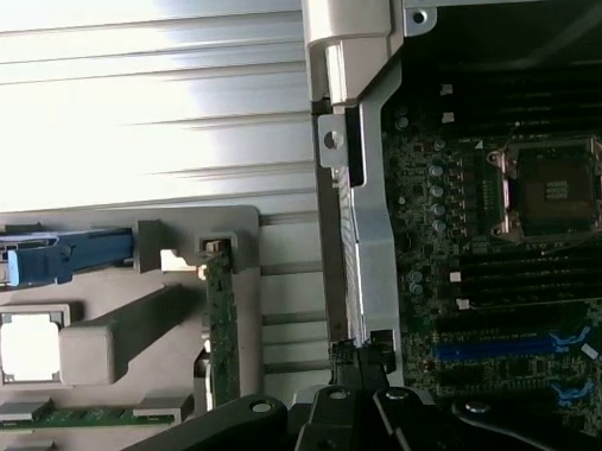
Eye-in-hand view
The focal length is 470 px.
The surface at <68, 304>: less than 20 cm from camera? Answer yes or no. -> no
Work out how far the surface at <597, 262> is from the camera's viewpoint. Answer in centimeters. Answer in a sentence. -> The surface at <597, 262> sits 34.0 cm from the camera.
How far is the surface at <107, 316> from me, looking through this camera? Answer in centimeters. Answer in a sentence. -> In this image, the depth of the surface at <107, 316> is roughly 25.9 cm.
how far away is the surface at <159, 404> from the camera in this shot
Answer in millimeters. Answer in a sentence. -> In this image, the depth of the surface at <159, 404> is roughly 363 mm.
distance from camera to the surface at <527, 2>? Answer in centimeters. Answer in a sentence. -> The surface at <527, 2> is at a depth of 20.0 cm.
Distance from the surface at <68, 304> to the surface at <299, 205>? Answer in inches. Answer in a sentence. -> The estimated distance from the surface at <68, 304> to the surface at <299, 205> is 7.6 in.
